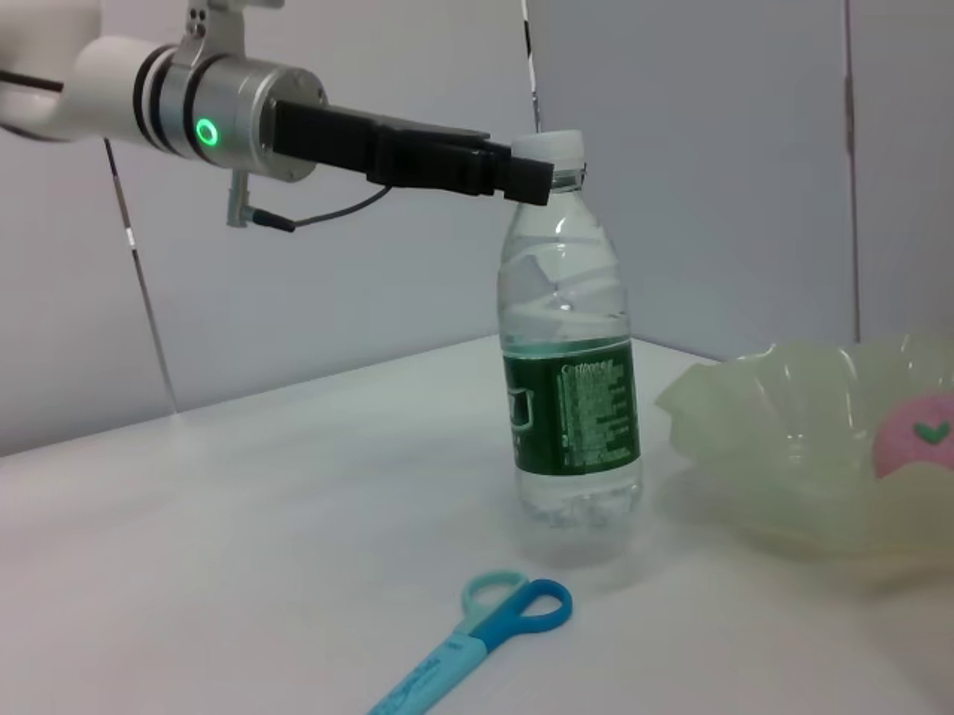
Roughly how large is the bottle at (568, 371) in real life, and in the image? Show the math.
True size ≈ 18.8 cm
Opposite edges: (545, 133), (585, 533)
Size in pixels = sqrt((585 - 545)^2 + (533 - 133)^2) = 402 px
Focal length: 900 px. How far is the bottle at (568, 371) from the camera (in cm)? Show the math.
Depth = focal length * true size / size in pixels = 900 * 18.8 / 402 = 42.1 cm
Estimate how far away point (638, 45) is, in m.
0.735
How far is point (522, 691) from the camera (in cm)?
35.4
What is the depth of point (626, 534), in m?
0.468
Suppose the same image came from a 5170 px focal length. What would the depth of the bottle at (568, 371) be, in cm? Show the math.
Depth = focal length * true size / size in pixels = 5170 * 18.8 / 402 = 241.8 cm
